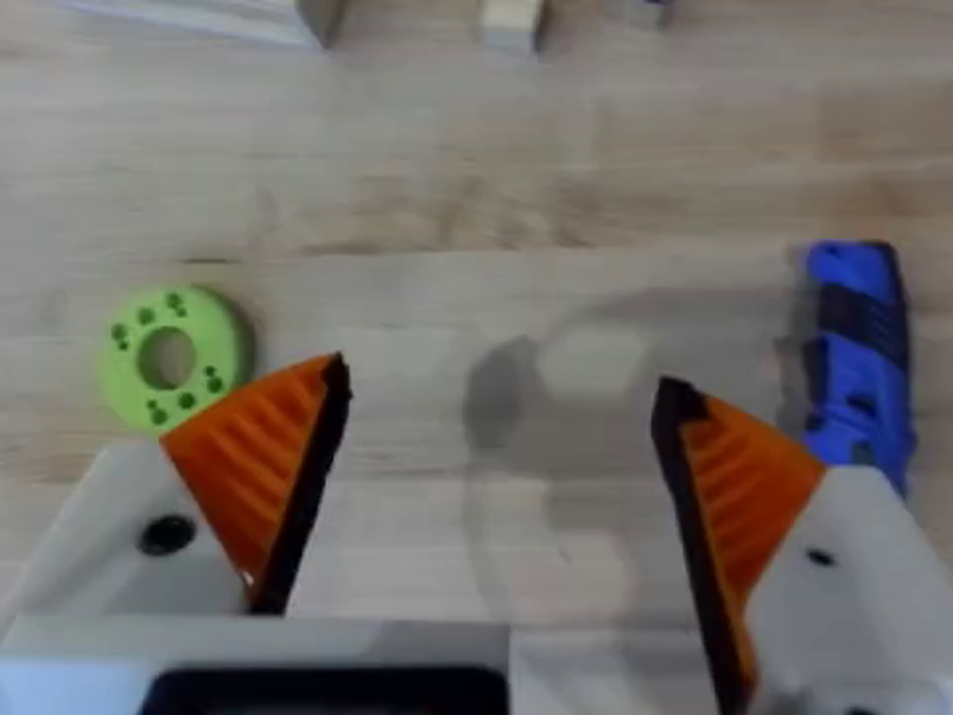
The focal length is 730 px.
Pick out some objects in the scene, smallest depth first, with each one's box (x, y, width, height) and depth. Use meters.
- blue screwdriver handle: [802, 240, 113, 259]; 0.371 m
- green ring: [97, 286, 151, 147]; 0.423 m

